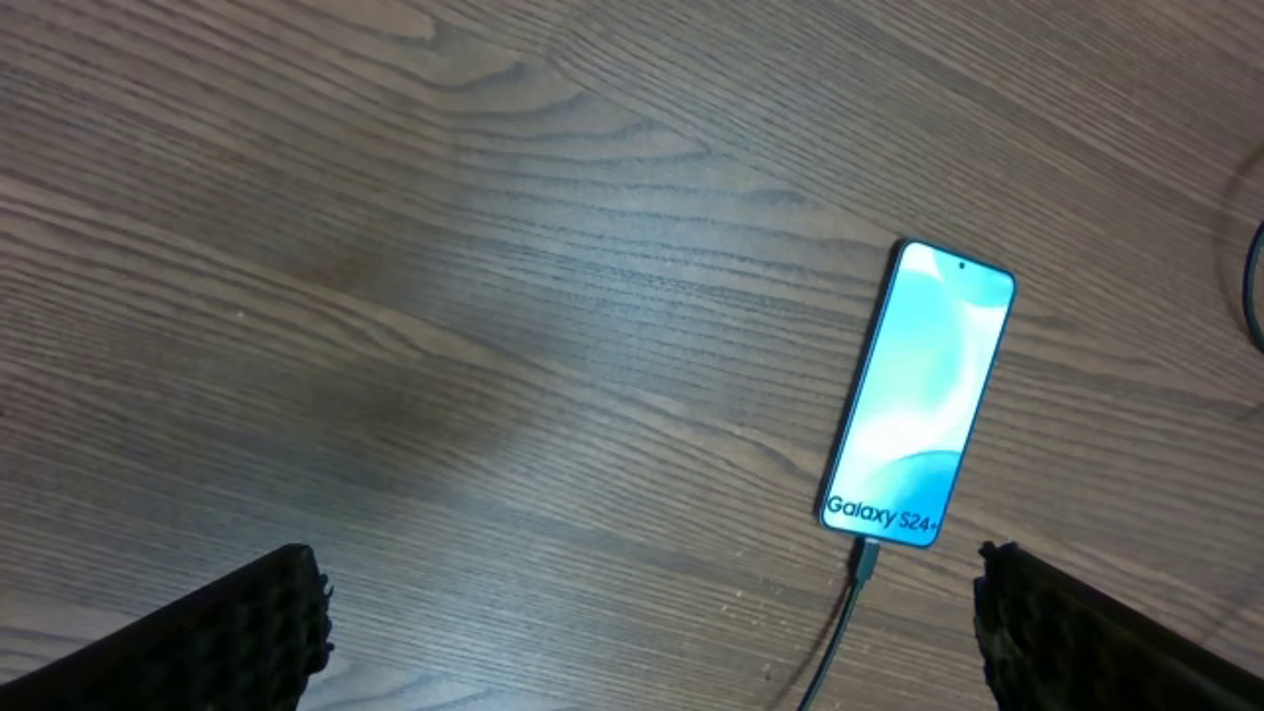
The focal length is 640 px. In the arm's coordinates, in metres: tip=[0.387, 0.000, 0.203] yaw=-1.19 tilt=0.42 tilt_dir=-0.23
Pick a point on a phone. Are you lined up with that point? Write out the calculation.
Phone: pixel (945, 305)
Spot straight below the gripper: (518, 379)
Offset right in the picture ≈ 0.221 m
Offset up in the picture ≈ 0.034 m
Picture right, in the arm's axes = (cos(yaw), sin(yaw)) = (cos(-1.19), sin(-1.19)) = (0.372, -0.928)
Picture up, in the arm's axes = (-sin(yaw), cos(yaw)) = (0.928, 0.372)
Move = offset right × picture right + offset up × picture up = 0.221 × (0.372, -0.928) + 0.034 × (0.928, 0.372) = (0.114, -0.192) m
Goal = tip + move = (0.387, 0.000) + (0.114, -0.192) = (0.501, -0.192) m
Length of the move = √(0.114² + (-0.192)²) = 0.223 m
Lined up (within 0.02 m)? 0.223 ≥ 0.02, so no
